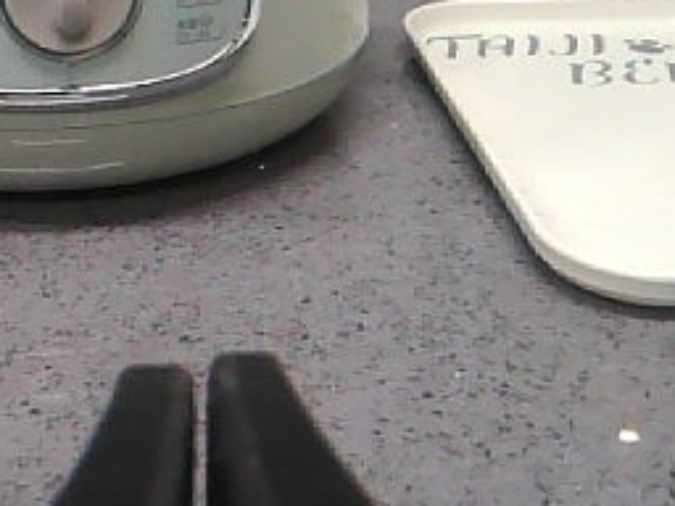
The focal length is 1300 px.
Operator: Is the spot at pixel (x=257, y=309) or the spot at pixel (x=591, y=3) the nearer one?
Robot: the spot at pixel (x=257, y=309)
Operator: How far off is the spot at pixel (x=64, y=130) from whoever took this picture? Give it in millimeters.
Robot: 396 mm
Operator: I want the one farther from the camera, the spot at pixel (x=623, y=198) or the spot at pixel (x=32, y=51).
Robot: the spot at pixel (x=623, y=198)
Operator: Compute the norm of the vector from the spot at pixel (x=623, y=198) to the spot at pixel (x=101, y=494). Give it in millimeters.
Robot: 367 mm
Operator: Tell me: the spot at pixel (x=101, y=494) or the spot at pixel (x=220, y=291), which is nearer the camera?
Robot: the spot at pixel (x=101, y=494)
Operator: Say how far the spot at pixel (x=32, y=51) is from the spot at pixel (x=64, y=130). Give it in millimeters.
Robot: 31 mm
Operator: How far off is the spot at pixel (x=257, y=309) from the spot at pixel (x=591, y=3)? Give it in millimeters.
Robot: 311 mm
